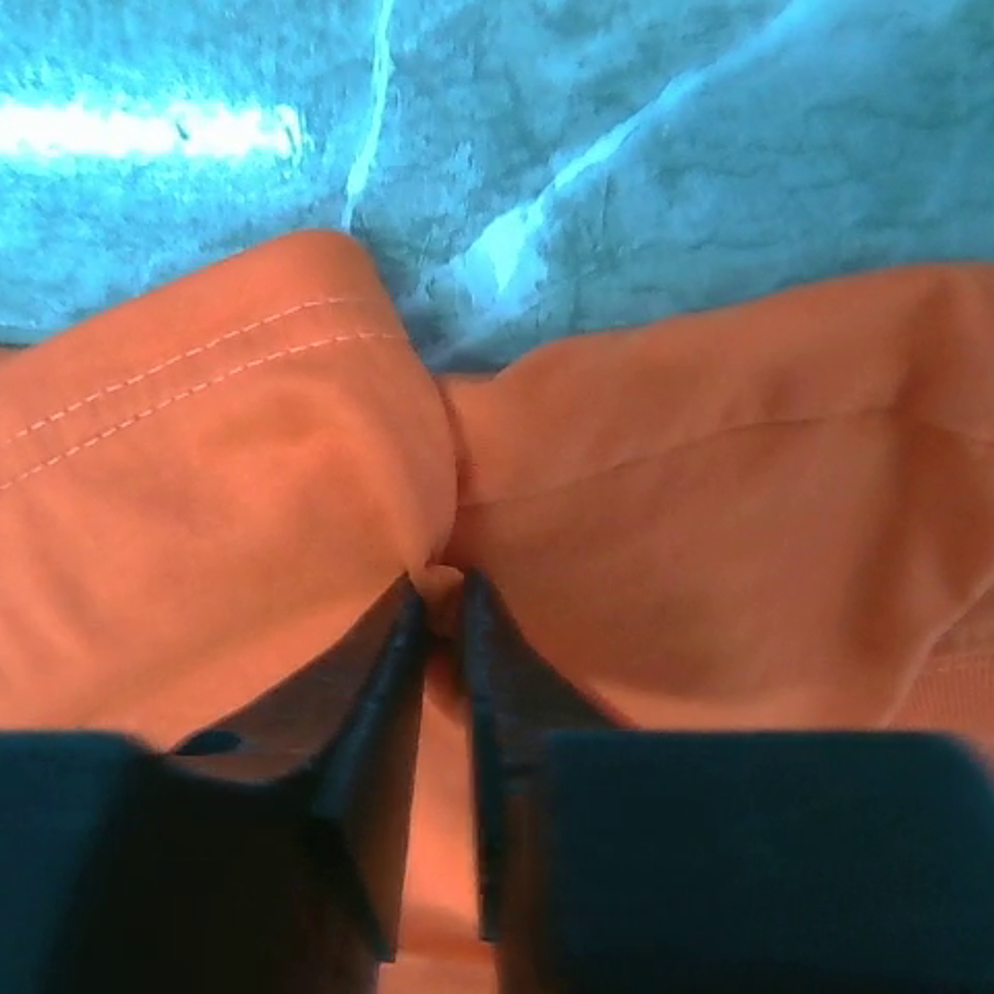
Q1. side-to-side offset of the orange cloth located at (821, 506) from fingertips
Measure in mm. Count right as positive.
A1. +66

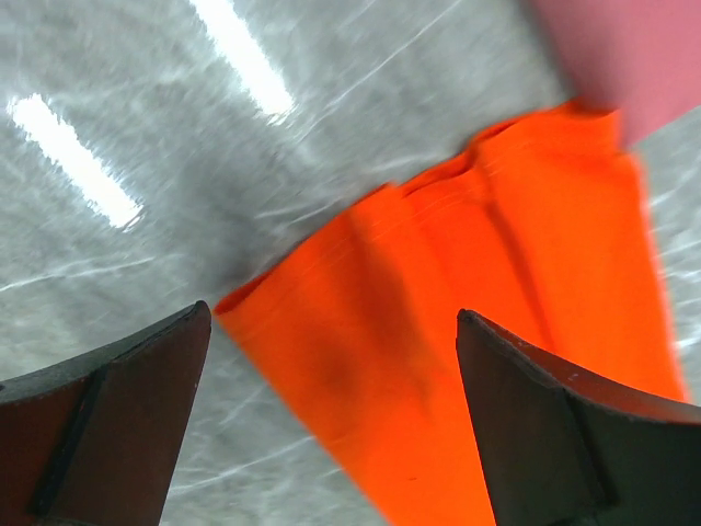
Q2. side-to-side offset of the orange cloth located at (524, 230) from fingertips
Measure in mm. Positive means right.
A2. +99

